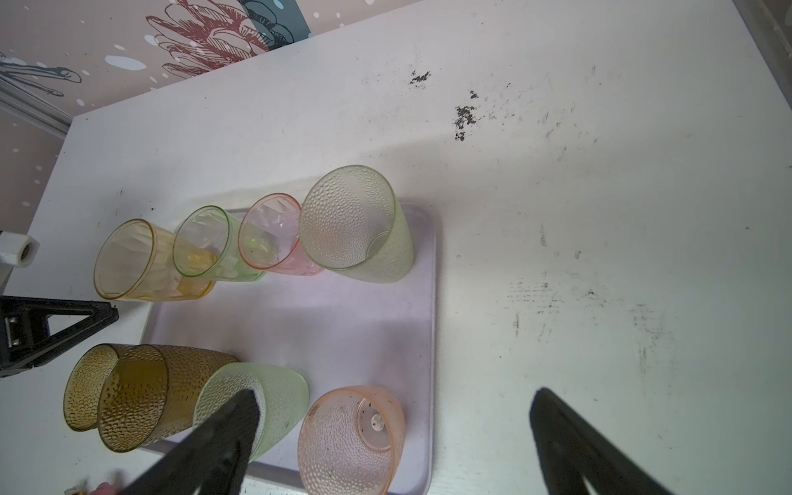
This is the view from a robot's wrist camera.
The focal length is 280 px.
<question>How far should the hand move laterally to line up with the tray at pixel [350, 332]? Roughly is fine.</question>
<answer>Roughly 0.04 metres to the left for the tray at pixel [350, 332].</answer>
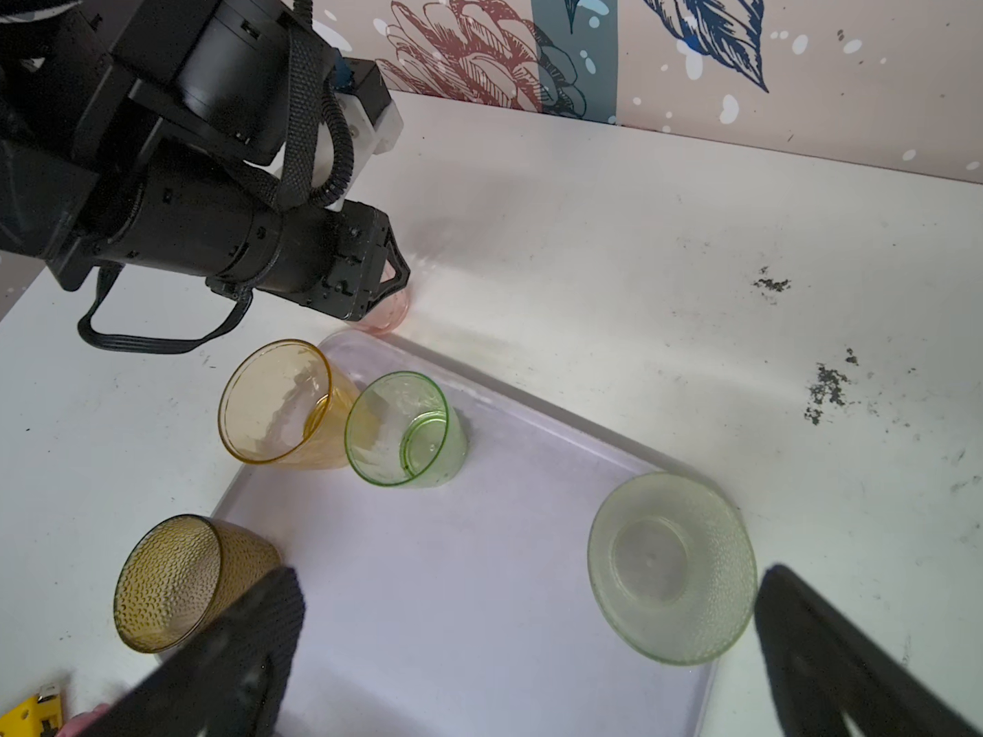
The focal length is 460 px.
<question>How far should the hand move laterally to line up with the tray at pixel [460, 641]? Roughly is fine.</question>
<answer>Roughly 0.05 metres to the left for the tray at pixel [460, 641].</answer>
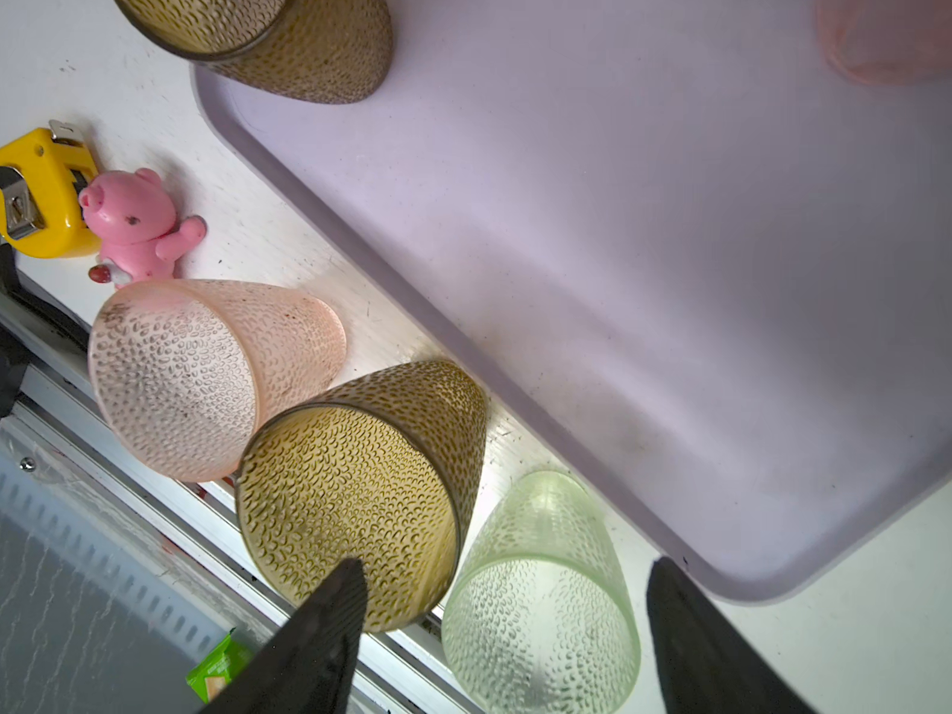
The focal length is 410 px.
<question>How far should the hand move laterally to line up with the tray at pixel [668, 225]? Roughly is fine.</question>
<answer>Roughly 0.07 metres to the right for the tray at pixel [668, 225].</answer>
